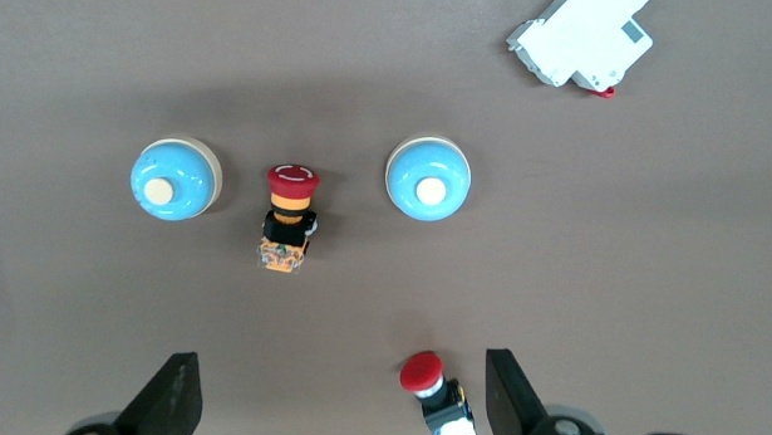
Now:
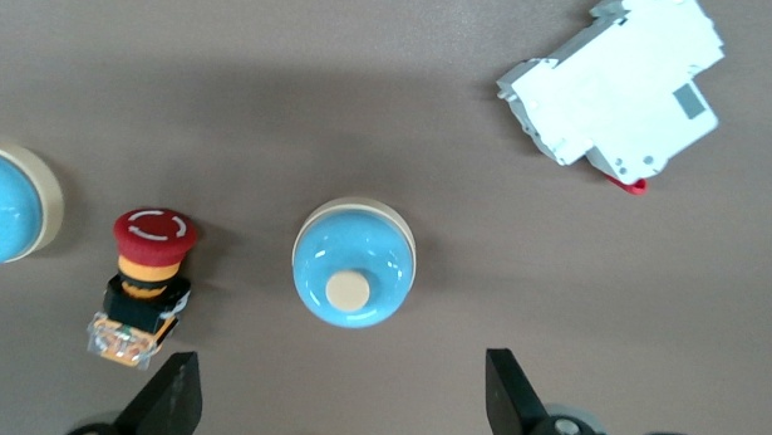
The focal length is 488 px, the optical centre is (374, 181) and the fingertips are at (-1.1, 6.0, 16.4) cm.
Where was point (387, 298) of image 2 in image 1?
[457, 193]
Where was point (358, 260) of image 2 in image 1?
[433, 172]
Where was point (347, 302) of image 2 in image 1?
[431, 198]
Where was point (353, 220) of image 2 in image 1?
[424, 148]
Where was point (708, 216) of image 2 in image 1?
[662, 107]
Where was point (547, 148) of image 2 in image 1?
[546, 77]
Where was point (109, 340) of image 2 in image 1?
[271, 256]
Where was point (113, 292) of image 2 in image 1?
[271, 222]
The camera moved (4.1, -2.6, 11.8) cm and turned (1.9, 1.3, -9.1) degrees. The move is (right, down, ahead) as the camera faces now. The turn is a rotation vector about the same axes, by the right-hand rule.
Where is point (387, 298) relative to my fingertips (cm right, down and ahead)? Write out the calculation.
Same point in image 1: (457, 193)
Lens distortion: small
Corrected for the turn = (457, 193) rotated by (-1.9, -1.3, 9.1) degrees = (442, 221)
Disparity in y = 221 − 298 = -77 px
Pixels from centre = 221 − 181 = 40 px
Depth = (focal length × move down − pixels from centre × move ahead) / disparity = (488 × (-2.6) − 40 × 11.8) / (-77) = (-1268.8 − 472) / (-77) = -1740.8 / (-77) = 22.6 cm
Right of the camera = (x − centre x) × depth / focal length = (387 − 374) × 22.6 / 488 = 0.6 cm
Down from the camera = (y − centre y) × depth / focal length = (298 − 181) × 22.6 / 488 = 5.4 cm
Offset = (right, down, depth) − fingertips = (0.6, 5.4, 22.6) − (-1.1, 6.0, 16.4) = (1.7, -0.6, 6.2) cm
Between the fingers? no
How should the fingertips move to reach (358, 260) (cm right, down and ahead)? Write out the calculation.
Same point in image 1: (433, 172)
Lens distortion: small
Corrected for the turn = (433, 172) rotated by (-1.9, -1.3, 9.1) degrees = (421, 197)
Disparity in x = 421 − 358 = 63 px
Pixels from centre = 421 − 374 = 47 px
Depth = (focal length × move right − pixels from centre × move ahead) / disparity = (488 × 4.1 − 47 × 11.8) / 63 = (2000.8 − 554.6) / 63 = 1446.2 / 63 = 23.0 cm
Right of the camera = (x − centre x) × depth / focal length = (358 − 374) × 23.0 / 488 = -0.8 cm
Down from the camera = (y − centre y) × depth / focal length = (260 − 181) × 23.0 / 488 = 3.7 cm
Offset = (right, down, depth) − fingertips = (-0.8, 3.7, 23.0) − (-1.1, 6.0, 16.4) = (0.3, -2.3, 6.6) cm
Between the fingers? no
